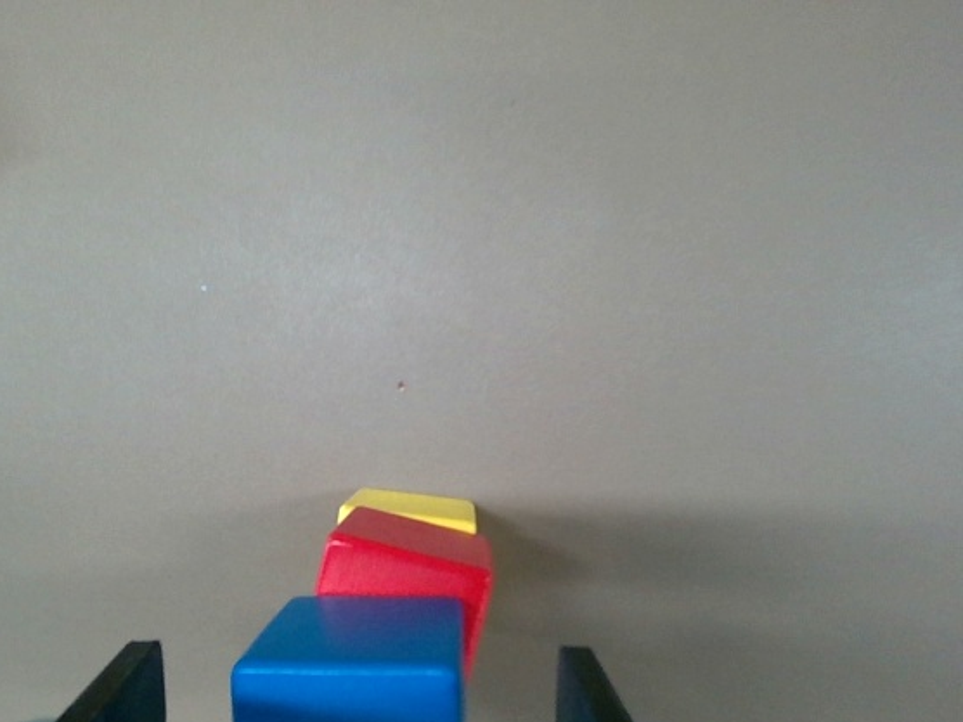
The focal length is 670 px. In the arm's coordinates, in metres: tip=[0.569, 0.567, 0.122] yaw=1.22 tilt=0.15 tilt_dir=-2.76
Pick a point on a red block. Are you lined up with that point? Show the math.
Red block: at (406, 580)
Spot straight below the gripper: (369, 662)
Error right in the image ~ 0.007 m
Error up in the image ~ 0.013 m
Image right, in the arm's axes = (cos(yaw), sin(yaw)) = (cos(1.22), sin(1.22)) = (0.344, 0.939)
Image up, in the arm's axes = (-sin(yaw), cos(yaw)) = (-0.939, 0.344)
Move = error right * image right + error up * image up = 0.007 * (0.344, 0.939) + 0.013 * (-0.939, 0.344) = (-0.010, 0.011) m
New position = tip + move = (0.569, 0.567) + (-0.010, 0.011) = (0.559, 0.578) m
Length of the move = sqrt((-0.010)**2 + 0.011**2) = 0.015 m
Lined up (within 0.02 m)? 0.015 < 0.02, so yes
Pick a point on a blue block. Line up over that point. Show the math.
Blue block: at (352, 714)
Spot straight below the gripper: (369, 662)
Error right in the image ~ 0.001 m
Error up in the image ~ -0.002 m
Image right, in the arm's axes = (cos(yaw), sin(yaw)) = (cos(1.22), sin(1.22)) = (0.344, 0.939)
Image up, in the arm's axes = (-sin(yaw), cos(yaw)) = (-0.939, 0.344)
Move = error right * image right + error up * image up = 0.001 * (0.344, 0.939) + (-0.002) * (-0.939, 0.344) = (0.002, 0.000) m
New position = tip + move = (0.569, 0.567) + (0.002, 0.000) = (0.571, 0.567) m
Length of the move = sqrt(0.002**2 + 0.000**2) = 0.002 m
Lined up to begin with (within 0.02 m)? 0.002 < 0.02, so yes
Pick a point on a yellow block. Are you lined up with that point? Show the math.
Yellow block: at (406, 509)
Spot straight below the gripper: (369, 662)
Error right in the image ~ 0.001 m
Error up in the image ~ 0.025 m
Image right, in the arm's axes = (cos(yaw), sin(yaw)) = (cos(1.22), sin(1.22)) = (0.344, 0.939)
Image up, in the arm's axes = (-sin(yaw), cos(yaw)) = (-0.939, 0.344)
Move = error right * image right + error up * image up = 0.001 * (0.344, 0.939) + 0.025 * (-0.939, 0.344) = (-0.023, 0.010) m
New position = tip + move = (0.569, 0.567) + (-0.023, 0.010) = (0.546, 0.577) m
Length of the move = sqrt((-0.023)**2 + 0.010**2) = 0.025 m
Lined up (within 0.02 m)? 0.025 >= 0.02, so no
